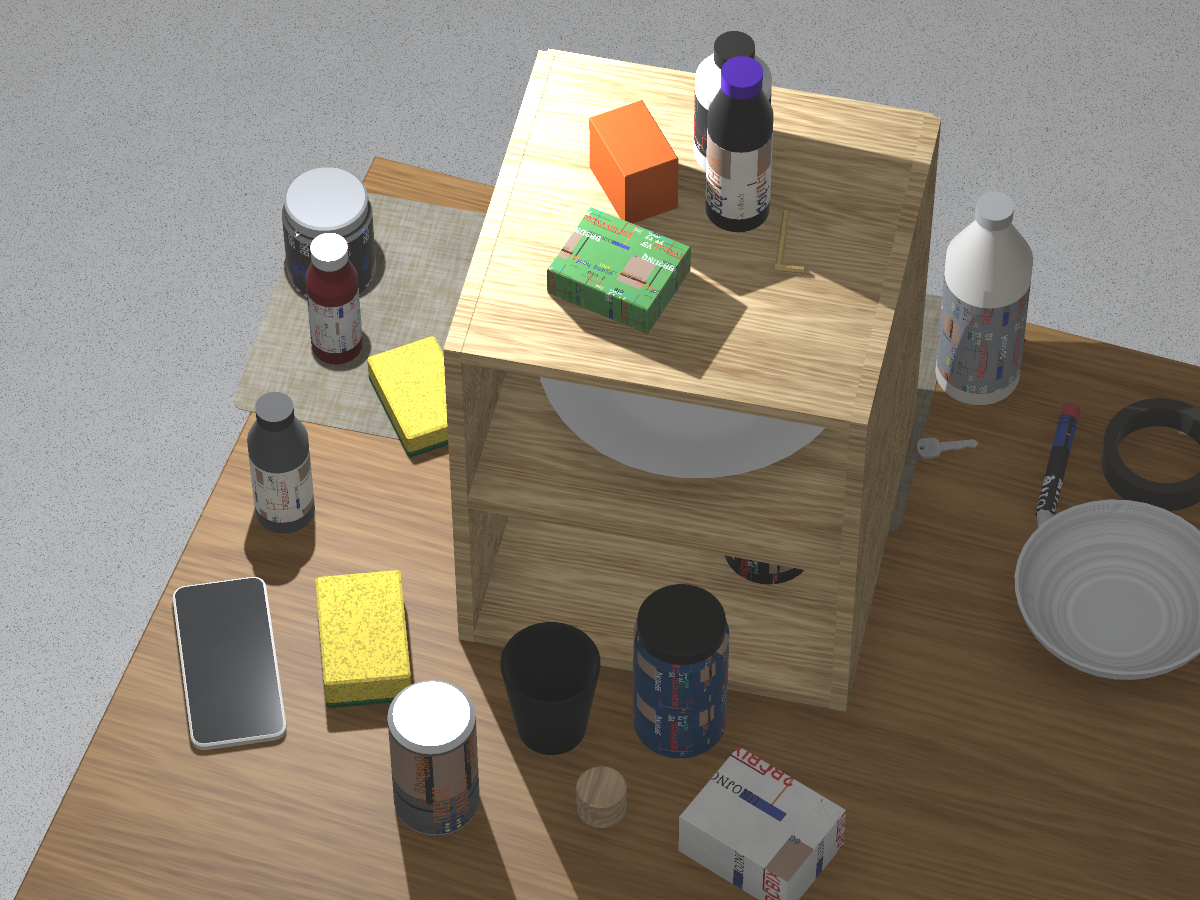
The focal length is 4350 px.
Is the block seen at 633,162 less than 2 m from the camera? no
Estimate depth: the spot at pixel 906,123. 3.27 m
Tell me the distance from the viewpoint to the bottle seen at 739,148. 3.13 m
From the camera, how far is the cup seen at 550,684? 3.39 m
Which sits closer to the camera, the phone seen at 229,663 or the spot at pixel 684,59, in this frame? the phone seen at 229,663
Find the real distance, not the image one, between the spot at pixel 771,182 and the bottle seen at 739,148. 0.11 m
